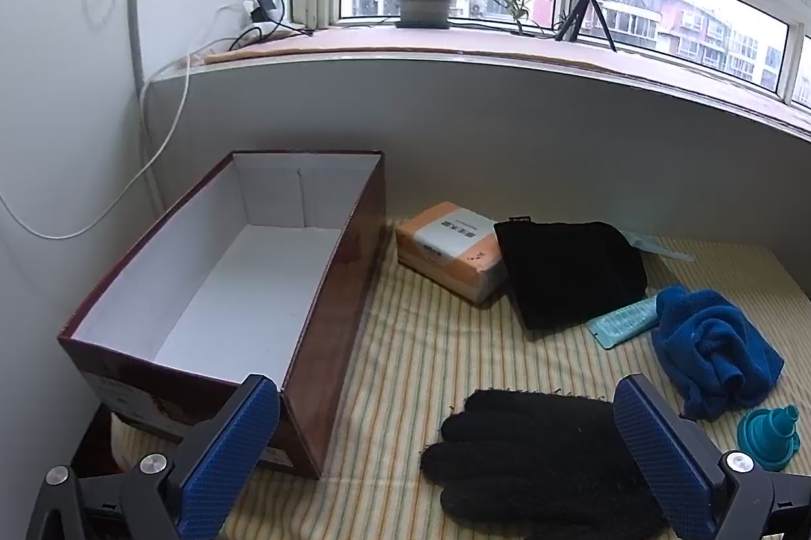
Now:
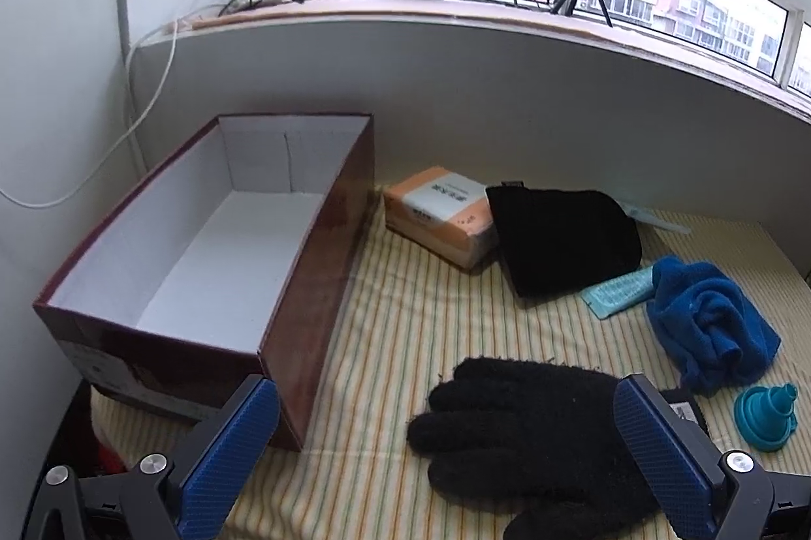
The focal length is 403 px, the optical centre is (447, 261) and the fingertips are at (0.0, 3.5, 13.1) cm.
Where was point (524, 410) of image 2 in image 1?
[532, 439]
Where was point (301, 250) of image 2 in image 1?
[321, 286]
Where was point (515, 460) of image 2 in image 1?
[523, 487]
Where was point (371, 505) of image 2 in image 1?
[387, 530]
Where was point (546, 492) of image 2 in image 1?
[553, 516]
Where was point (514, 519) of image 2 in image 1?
out of view
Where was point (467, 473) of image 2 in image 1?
[477, 498]
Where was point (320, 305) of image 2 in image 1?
[337, 339]
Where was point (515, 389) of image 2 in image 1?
[523, 419]
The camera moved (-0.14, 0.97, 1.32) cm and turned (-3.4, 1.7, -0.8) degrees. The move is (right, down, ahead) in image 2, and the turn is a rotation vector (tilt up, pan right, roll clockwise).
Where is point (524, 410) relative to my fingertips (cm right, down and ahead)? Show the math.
In image 1: (532, 439)
Lens distortion: too large to triangulate
Depth ≈ 22.2 cm
Right of the camera ≈ 4.5 cm
Down from the camera ≈ 8.7 cm
Offset = (right, down, depth) - fingertips = (4.5, 8.7, 22.2) - (0.0, 3.5, 13.1) = (4.5, 5.2, 9.1) cm
Would the fingertips close on that exact spot? no
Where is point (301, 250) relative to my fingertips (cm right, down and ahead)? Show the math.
In image 1: (321, 286)
Lens distortion: too large to triangulate
Depth ≈ 21.0 cm
Right of the camera ≈ -8.0 cm
Down from the camera ≈ -0.6 cm
Offset = (right, down, depth) - fingertips = (-8.0, -0.6, 21.0) - (0.0, 3.5, 13.1) = (-8.0, -4.1, 7.9) cm
Would the fingertips close on that exact spot? no
